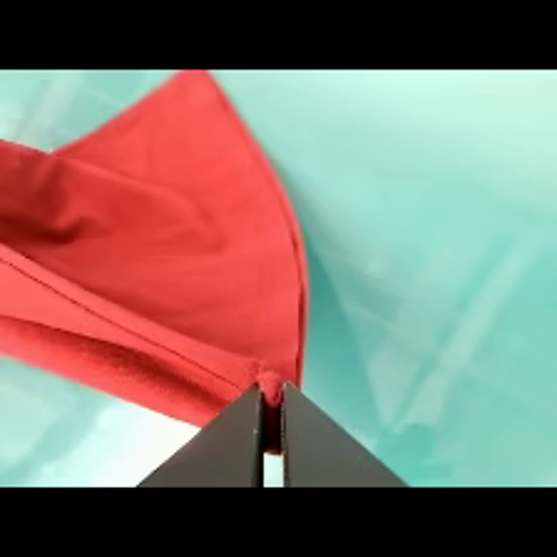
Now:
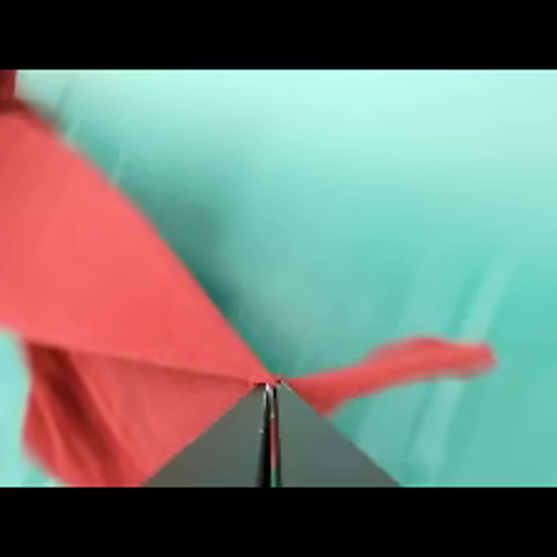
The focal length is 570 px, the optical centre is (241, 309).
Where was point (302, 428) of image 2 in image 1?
on the gripper
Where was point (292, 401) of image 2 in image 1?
on the gripper
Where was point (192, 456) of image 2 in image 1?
on the gripper
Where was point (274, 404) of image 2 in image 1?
on the gripper
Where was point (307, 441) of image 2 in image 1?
on the gripper
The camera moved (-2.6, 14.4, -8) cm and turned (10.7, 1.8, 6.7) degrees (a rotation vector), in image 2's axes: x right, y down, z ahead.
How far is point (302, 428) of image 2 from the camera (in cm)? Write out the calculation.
Same point in image 1: it moves with the camera, so can't triangulate
Depth ≈ 12.9 cm
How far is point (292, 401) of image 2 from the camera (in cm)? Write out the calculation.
Same point in image 1: it moves with the camera, so can't triangulate
Depth ≈ 14.8 cm
